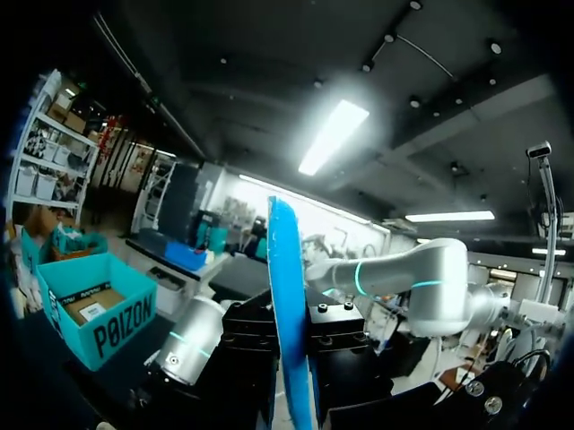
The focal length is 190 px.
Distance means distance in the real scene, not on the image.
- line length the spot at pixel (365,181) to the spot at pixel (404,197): 3 ft.
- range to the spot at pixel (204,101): 9 ft.
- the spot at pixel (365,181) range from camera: 12 ft.
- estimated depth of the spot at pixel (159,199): 12 ft.
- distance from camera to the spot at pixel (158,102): 8 ft.
